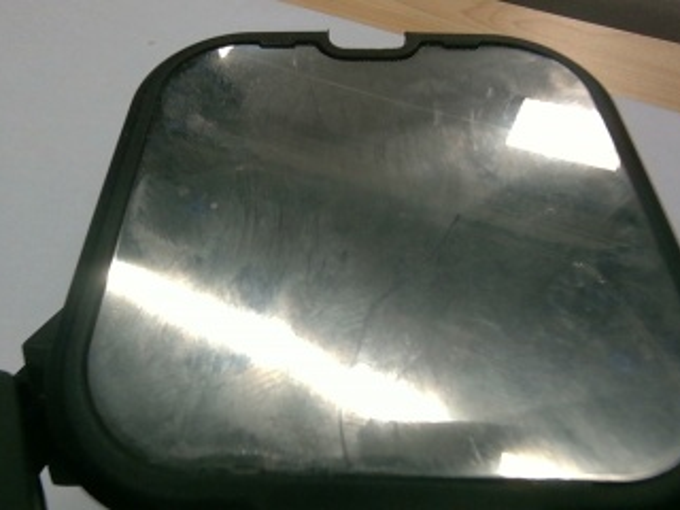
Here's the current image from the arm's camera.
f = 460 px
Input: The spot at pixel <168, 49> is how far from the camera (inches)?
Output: 8.4
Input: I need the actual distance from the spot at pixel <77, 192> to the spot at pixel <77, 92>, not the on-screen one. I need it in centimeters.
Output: 5.8
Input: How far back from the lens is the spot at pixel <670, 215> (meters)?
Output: 0.170
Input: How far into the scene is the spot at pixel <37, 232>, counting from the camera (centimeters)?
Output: 15.7
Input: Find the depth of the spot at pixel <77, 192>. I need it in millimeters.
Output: 167
